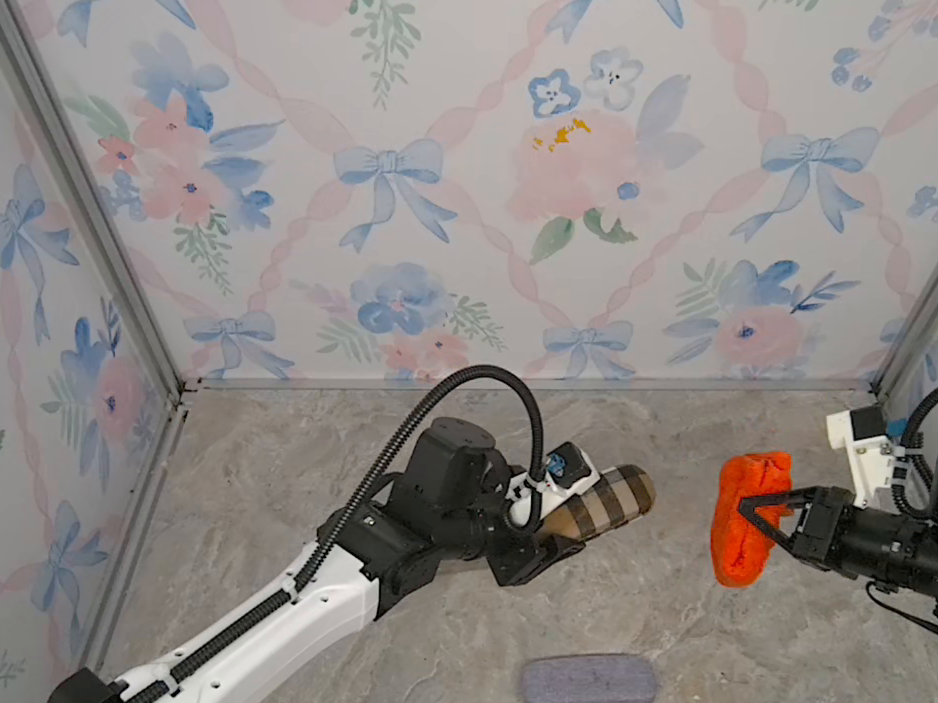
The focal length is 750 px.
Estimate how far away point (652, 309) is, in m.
1.159
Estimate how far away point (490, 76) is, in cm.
90.1
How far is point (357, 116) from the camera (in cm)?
93.2
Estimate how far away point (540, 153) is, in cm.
97.3
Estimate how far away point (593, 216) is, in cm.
104.2
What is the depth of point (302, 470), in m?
1.123
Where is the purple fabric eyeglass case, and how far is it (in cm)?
(547, 682), 88.5 cm
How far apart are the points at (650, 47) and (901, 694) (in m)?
0.831
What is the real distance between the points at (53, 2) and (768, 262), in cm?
95.9
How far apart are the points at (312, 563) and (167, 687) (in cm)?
12.1
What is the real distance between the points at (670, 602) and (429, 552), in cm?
50.4
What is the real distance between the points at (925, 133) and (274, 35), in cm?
80.5
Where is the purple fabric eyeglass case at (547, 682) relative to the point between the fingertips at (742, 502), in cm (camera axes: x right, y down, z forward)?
-16.8, 22.3, 18.3
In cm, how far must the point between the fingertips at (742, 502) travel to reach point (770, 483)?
3.3
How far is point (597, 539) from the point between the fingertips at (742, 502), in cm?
14.7
